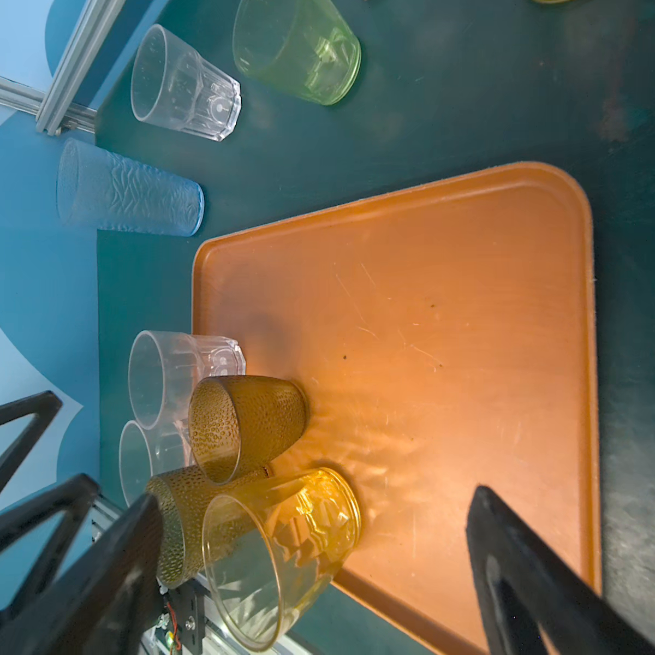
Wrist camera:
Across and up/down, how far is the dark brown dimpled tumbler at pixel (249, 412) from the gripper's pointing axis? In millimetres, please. Left by 37 millimetres and down by 97 millimetres
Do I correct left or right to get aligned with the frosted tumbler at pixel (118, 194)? Left
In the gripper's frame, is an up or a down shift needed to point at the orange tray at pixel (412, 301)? Down
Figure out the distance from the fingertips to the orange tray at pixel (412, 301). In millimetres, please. 180 millimetres
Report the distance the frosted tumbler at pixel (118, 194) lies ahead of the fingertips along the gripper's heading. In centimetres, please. 32.1 centimetres
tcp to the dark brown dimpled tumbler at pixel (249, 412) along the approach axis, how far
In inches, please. 5.4 inches
